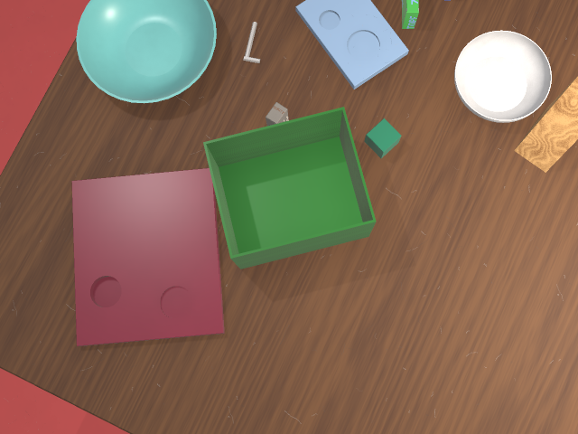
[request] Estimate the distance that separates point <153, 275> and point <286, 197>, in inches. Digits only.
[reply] 7
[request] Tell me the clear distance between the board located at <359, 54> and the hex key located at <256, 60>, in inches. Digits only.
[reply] 2
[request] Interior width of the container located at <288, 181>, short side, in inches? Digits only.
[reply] 5
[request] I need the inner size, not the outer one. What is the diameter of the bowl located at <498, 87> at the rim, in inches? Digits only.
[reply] 4
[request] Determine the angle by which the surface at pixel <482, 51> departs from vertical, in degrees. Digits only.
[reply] 54
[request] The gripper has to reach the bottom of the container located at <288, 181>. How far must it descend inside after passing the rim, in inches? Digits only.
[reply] 4
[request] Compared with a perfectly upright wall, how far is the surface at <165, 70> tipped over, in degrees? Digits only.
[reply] 89
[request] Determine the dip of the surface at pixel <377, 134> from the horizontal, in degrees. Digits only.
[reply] 0
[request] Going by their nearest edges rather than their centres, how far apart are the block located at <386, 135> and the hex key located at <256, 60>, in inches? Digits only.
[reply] 7
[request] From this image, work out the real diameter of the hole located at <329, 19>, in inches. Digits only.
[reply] 1
